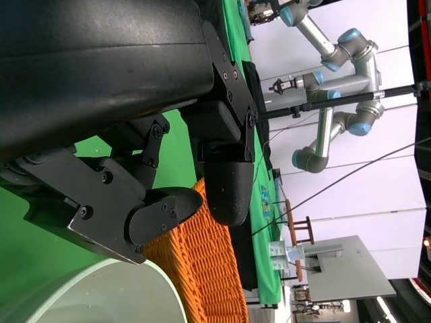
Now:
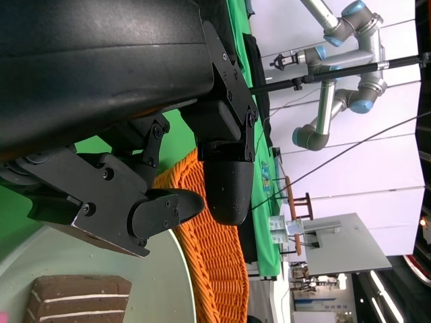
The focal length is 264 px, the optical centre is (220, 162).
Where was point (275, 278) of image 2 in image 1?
[276, 306]
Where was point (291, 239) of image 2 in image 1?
[292, 263]
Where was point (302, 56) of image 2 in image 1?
[300, 81]
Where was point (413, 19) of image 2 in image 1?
[406, 45]
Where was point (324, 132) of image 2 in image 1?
[324, 155]
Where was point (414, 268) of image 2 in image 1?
[420, 290]
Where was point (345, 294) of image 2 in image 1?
[350, 317]
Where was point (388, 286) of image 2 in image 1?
[394, 310]
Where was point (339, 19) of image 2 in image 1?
[335, 45]
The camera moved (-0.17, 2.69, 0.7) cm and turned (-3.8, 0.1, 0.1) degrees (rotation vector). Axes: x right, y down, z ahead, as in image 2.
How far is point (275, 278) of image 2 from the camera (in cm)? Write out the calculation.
Same point in image 1: (276, 306)
Lens distortion: small
Corrected for the turn = (276, 306) rotated by (3.8, -0.1, -0.1) degrees = (274, 284)
Shift in y = 284 - 278 = 6 px, too small to triangulate
Estimated depth ~ 96.6 cm
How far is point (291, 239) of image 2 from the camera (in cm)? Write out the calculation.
Same point in image 1: (292, 263)
Lens distortion: small
Corrected for the turn = (292, 263) rotated by (3.8, -0.1, -0.1) degrees = (290, 243)
Shift in y = 243 - 239 = 4 px, too small to triangulate
Estimated depth ~ 106.6 cm
